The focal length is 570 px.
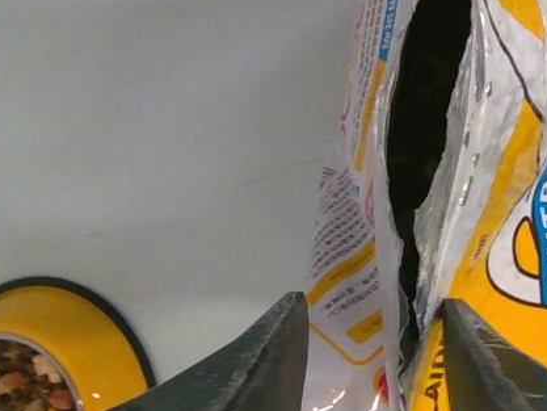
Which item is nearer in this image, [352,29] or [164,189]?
[352,29]

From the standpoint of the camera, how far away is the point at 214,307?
1.529ft

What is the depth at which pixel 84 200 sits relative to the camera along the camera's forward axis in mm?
506

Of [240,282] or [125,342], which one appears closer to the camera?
[240,282]

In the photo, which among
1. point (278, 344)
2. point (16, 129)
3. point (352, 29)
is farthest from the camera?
point (16, 129)

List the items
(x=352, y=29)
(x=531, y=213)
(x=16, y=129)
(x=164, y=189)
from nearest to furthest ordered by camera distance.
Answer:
(x=531, y=213)
(x=352, y=29)
(x=164, y=189)
(x=16, y=129)

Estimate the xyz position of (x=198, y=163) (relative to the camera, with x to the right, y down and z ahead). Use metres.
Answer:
(-0.056, -0.032, 0.463)

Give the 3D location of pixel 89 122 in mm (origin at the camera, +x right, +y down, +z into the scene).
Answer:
(-146, -66, 499)

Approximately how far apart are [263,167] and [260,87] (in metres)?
0.060

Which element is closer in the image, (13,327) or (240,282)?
(240,282)

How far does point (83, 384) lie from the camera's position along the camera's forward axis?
0.465 m

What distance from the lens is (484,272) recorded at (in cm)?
16.3

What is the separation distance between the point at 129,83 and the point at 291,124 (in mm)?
141

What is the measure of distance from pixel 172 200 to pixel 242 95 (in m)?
0.102

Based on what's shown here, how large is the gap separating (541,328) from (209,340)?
335mm

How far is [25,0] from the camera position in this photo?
20.31 inches

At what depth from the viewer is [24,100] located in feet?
1.715

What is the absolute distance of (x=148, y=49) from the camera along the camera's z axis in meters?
0.474

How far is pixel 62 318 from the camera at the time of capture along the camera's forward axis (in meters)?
0.490

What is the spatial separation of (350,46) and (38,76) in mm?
268

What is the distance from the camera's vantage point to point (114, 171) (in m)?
0.493

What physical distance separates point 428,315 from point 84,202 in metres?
0.420

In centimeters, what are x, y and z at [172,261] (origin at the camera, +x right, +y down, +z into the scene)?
(-7.9, 4.6, 47.8)
